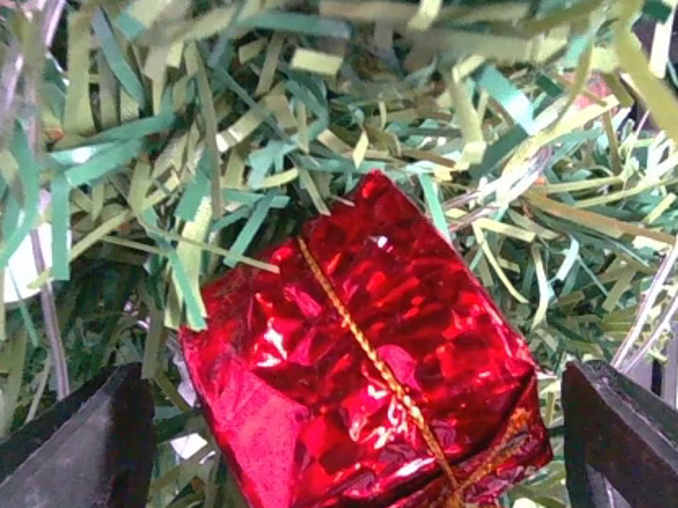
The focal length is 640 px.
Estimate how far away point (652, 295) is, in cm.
10.3
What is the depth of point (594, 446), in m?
0.082
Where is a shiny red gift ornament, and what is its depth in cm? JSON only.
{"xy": [362, 360], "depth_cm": 7.3}
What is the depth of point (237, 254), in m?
0.080
